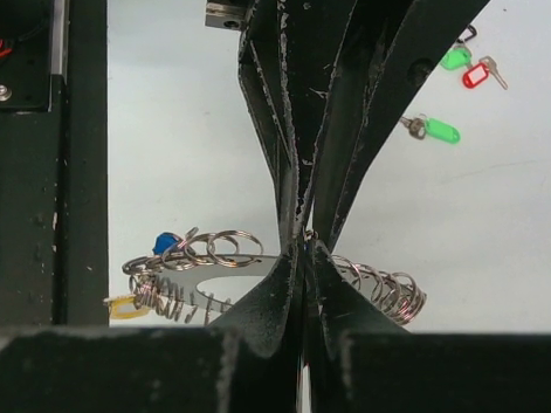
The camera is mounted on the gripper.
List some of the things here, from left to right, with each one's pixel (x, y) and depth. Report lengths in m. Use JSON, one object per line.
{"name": "silver key", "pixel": [415, 126], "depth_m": 0.532}
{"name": "green key tag", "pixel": [435, 129], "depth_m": 0.535}
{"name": "green key tag", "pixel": [460, 56], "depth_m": 0.590}
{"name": "red key tag", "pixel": [477, 74], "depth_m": 0.587}

